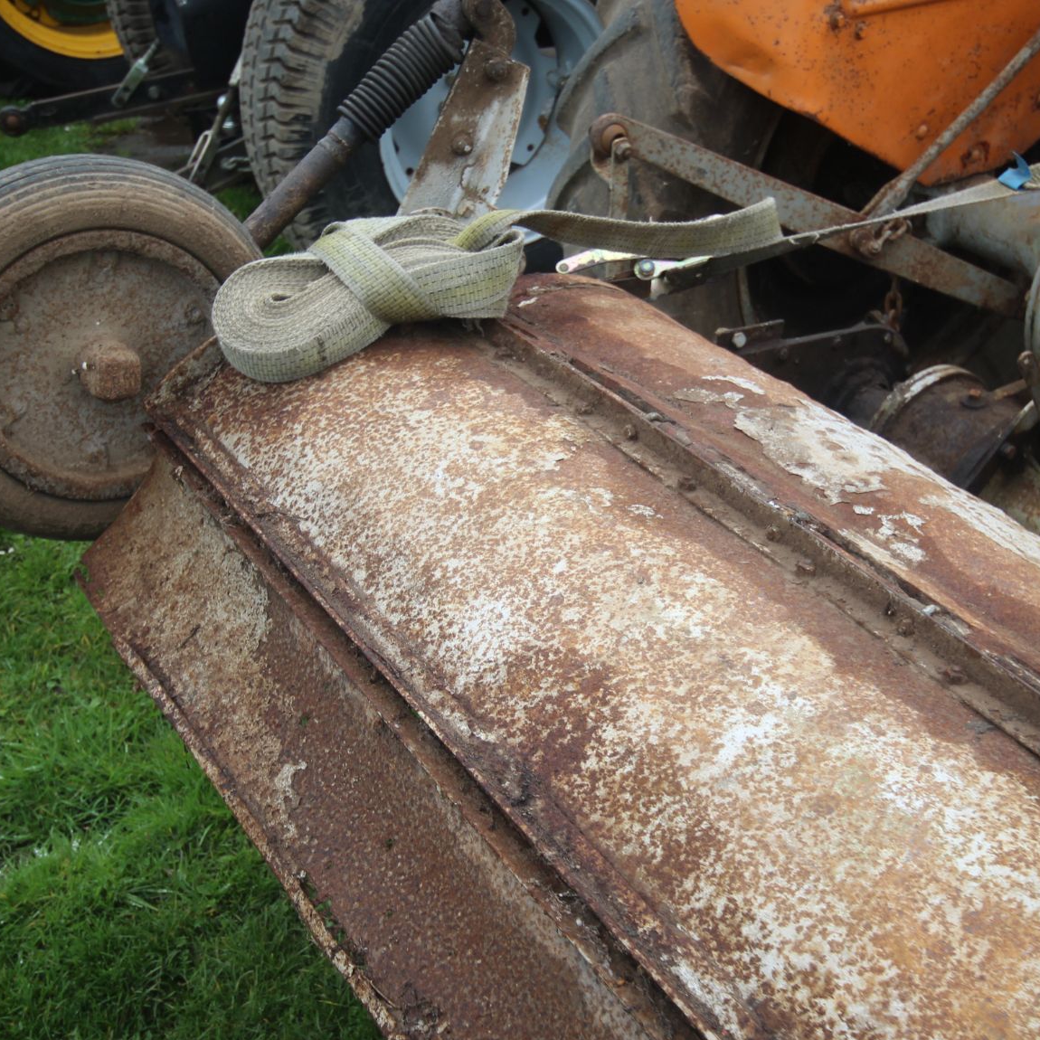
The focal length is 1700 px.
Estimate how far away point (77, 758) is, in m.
2.334
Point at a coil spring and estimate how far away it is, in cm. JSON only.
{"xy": [401, 75], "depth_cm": 238.6}
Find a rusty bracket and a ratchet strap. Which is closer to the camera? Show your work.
Rusty bracket: at (800, 211), depth ≈ 215.7 cm
Ratchet strap: at (485, 268), depth ≈ 178.7 cm
Comparison: 178.7 < 215.7
Closer to the camera: ratchet strap
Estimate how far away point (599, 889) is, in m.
1.357
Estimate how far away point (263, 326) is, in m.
1.765
